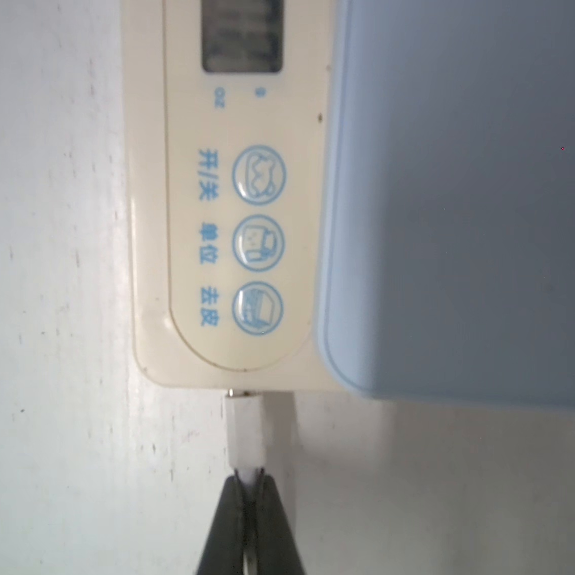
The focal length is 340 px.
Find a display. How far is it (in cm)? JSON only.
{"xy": [241, 24], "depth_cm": 7.5}
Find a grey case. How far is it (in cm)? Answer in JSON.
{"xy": [524, 236], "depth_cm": 6.7}
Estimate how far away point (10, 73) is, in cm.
9.6
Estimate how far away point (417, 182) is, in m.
0.07
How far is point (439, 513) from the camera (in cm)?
11.2
